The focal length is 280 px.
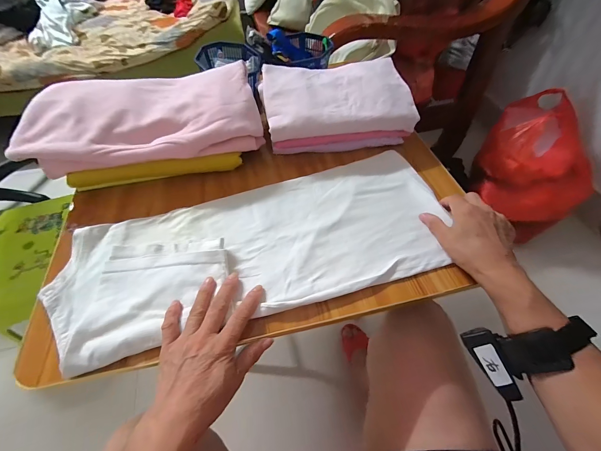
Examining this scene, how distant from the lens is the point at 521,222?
2.965 feet

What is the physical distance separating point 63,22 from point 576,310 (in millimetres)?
2318

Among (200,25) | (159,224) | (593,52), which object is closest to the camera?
(159,224)

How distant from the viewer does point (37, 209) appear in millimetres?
839

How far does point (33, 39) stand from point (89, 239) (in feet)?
4.434

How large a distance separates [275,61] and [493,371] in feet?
1.997

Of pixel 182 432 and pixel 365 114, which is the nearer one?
pixel 182 432

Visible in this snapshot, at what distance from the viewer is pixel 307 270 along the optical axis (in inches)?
14.04

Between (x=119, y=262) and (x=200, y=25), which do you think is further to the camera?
(x=200, y=25)

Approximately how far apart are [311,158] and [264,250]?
207mm

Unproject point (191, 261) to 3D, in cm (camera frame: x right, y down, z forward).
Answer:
(-14.1, 4.6, 35.8)

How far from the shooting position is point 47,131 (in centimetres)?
39.3

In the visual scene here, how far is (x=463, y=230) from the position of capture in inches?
13.02

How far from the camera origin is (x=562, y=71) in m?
0.980

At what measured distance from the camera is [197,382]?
253 mm

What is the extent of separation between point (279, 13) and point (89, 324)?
4.377 feet

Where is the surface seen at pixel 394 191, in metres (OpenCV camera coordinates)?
(0.148, -0.054, 0.436)

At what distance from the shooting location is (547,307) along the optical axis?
27.5cm

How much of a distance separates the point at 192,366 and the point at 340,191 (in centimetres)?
30.7

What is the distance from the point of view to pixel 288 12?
1137 mm

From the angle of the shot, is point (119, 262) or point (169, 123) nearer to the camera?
point (119, 262)

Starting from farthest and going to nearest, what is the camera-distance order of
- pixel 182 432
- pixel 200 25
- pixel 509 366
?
pixel 200 25, pixel 509 366, pixel 182 432

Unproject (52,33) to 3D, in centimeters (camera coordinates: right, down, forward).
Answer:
(-101.8, -78.4, 112.7)
